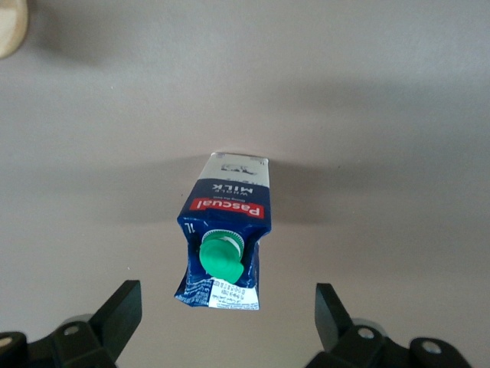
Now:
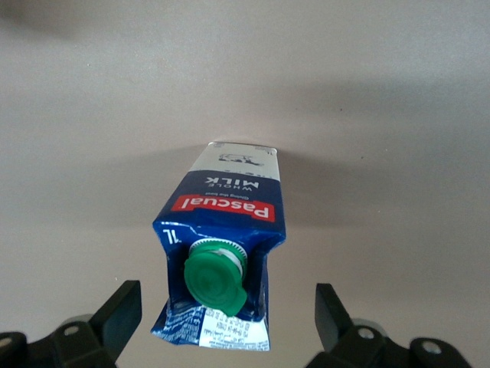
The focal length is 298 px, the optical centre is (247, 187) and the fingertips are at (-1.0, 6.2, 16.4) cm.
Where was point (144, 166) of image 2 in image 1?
[156, 172]
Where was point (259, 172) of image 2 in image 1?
[253, 180]
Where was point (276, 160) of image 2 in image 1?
[267, 169]
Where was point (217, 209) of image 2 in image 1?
[222, 209]
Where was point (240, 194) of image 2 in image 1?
[238, 198]
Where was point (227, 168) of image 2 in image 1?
[228, 176]
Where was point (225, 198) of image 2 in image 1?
[228, 201]
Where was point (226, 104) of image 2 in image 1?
[226, 120]
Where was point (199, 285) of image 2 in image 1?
[210, 262]
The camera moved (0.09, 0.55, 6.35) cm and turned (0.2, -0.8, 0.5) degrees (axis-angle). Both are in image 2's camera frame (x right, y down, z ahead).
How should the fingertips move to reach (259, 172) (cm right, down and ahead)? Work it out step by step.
In image 1: (253, 180)
Lens distortion: small
Corrected for the turn = (253, 180) rotated by (-0.2, 0.8, -0.5) degrees = (257, 181)
Parallax in y = 181 - 172 = 9 px, too small to triangulate
Depth ≈ 23.5 cm
Right of the camera = (x - centre x) · depth / focal length = (259 - 247) · 23.5 / 298 = 0.9 cm
Down from the camera = (y - centre y) · depth / focal length = (172 - 187) · 23.5 / 298 = -1.2 cm
From the fingertips = (right, down, depth) - fingertips = (0.9, -1.2, 23.5) - (-1.0, 6.2, 16.4) = (1.9, -7.4, 7.1) cm
If I closed now, would that point be between the fingertips? no
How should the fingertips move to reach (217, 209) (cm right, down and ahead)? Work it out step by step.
In image 1: (222, 209)
Lens distortion: small
Corrected for the turn = (222, 209) rotated by (-0.2, 0.8, -0.5) degrees = (226, 210)
Parallax in x = 226 - 217 = 9 px, too small to triangulate
Depth ≈ 15.7 cm
Right of the camera = (x - centre x) · depth / focal length = (217 - 247) · 15.7 / 298 = -1.6 cm
Down from the camera = (y - centre y) · depth / focal length = (209 - 187) · 15.7 / 298 = 1.2 cm
From the fingertips = (right, down, depth) - fingertips = (-1.6, 1.2, 15.7) - (-1.0, 6.2, 16.4) = (-0.6, -5.0, -0.7) cm
If I closed now, would that point be between the fingertips? no
